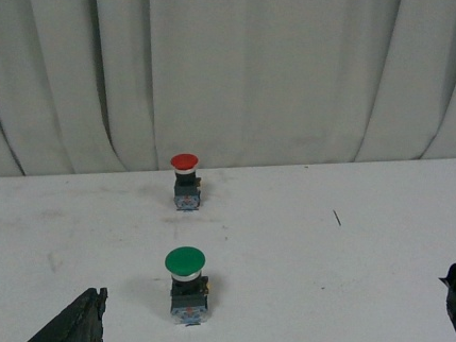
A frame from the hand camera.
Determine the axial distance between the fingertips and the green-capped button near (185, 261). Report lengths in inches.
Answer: 9.6 inches
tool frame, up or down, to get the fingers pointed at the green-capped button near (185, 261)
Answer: down
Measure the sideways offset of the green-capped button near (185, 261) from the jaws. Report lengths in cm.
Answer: left: 4.7 centimeters
